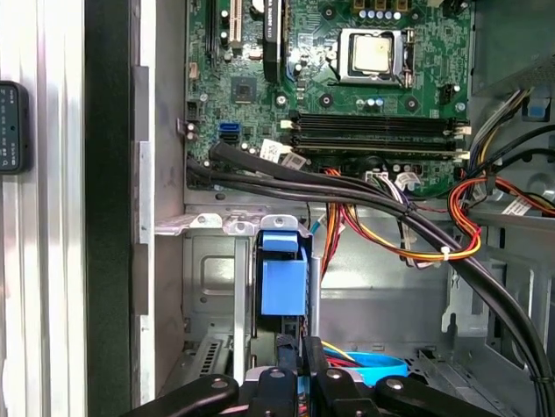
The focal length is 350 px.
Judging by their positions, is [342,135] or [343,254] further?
[343,254]

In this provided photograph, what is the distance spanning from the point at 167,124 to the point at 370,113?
0.554 ft

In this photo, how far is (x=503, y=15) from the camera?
27.3 cm

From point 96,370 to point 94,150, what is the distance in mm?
93

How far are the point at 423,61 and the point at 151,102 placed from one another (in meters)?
0.250

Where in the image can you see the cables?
(392, 210)

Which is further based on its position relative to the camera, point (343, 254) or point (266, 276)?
point (343, 254)

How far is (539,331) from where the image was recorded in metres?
0.215

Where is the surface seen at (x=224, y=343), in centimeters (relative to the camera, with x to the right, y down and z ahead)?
(-4.7, 11.8, 30.0)

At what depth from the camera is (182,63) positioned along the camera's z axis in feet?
0.951

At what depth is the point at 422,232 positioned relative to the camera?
0.787 ft

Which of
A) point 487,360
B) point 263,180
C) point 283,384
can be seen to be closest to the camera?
point 283,384

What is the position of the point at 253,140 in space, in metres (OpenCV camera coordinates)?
(-0.020, -0.058, 0.300)

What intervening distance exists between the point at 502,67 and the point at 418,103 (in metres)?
0.065

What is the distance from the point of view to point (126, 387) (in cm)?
14.7

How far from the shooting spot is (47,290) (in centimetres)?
31.7

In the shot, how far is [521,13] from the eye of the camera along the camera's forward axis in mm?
254

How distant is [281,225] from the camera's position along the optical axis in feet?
0.529
